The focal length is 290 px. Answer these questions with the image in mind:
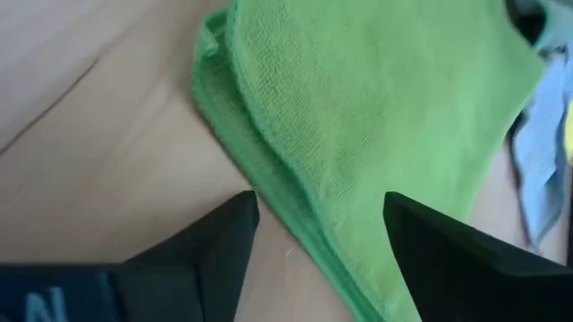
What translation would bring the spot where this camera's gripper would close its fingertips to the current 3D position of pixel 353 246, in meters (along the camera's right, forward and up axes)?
(0.017, 0.015, -0.018)

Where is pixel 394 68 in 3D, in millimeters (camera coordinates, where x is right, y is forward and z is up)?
(56, 155, 50)

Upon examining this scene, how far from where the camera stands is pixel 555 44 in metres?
0.31

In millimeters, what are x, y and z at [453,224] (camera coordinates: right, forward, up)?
(45, 79, -17)

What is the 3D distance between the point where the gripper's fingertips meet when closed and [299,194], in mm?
9

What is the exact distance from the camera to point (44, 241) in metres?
0.06

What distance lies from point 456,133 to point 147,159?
196 millimetres

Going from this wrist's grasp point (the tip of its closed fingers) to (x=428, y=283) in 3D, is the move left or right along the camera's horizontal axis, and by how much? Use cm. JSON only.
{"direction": "right", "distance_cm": 2.7}

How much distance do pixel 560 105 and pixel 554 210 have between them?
12.8 centimetres

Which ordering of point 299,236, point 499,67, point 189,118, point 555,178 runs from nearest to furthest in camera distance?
point 189,118
point 299,236
point 499,67
point 555,178

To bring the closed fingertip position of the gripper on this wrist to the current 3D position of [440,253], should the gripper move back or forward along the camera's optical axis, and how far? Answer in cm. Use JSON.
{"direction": "back", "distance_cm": 3.6}

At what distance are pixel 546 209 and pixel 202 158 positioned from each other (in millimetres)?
427

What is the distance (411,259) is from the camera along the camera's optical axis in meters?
0.09

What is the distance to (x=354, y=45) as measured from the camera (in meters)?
0.13

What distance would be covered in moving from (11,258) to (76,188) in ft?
0.06

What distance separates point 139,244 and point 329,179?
7.2cm

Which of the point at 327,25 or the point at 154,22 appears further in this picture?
the point at 327,25

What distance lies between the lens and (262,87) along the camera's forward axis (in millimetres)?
99

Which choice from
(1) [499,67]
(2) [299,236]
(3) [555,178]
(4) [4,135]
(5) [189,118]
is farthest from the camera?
(3) [555,178]

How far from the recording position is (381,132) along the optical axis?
0.14 meters

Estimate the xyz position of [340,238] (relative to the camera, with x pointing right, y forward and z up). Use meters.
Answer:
(0.021, 0.120, -0.032)

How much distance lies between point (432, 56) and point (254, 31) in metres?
0.13

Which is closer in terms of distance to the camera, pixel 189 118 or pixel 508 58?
pixel 189 118

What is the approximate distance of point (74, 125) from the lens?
0.222 ft

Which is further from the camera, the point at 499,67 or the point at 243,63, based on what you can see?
the point at 499,67

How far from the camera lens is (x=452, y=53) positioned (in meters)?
0.20

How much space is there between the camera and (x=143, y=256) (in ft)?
0.20
